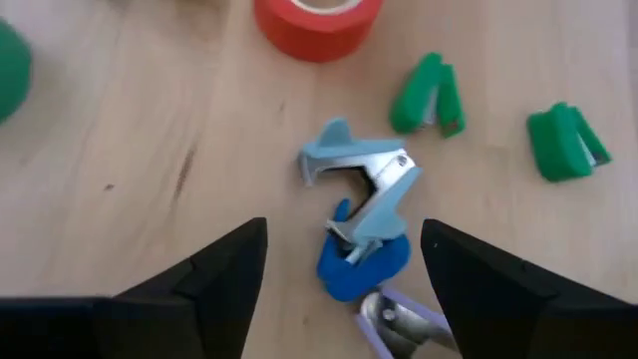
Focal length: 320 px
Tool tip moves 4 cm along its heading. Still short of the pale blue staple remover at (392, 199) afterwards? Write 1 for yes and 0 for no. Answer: 0
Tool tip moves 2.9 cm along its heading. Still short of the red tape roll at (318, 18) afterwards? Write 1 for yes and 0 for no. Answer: 1
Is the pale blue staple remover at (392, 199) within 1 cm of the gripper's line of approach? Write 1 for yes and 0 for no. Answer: 0
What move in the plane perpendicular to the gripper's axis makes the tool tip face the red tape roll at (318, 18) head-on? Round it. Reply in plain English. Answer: The offset is 1 cm to the left and 7 cm up.
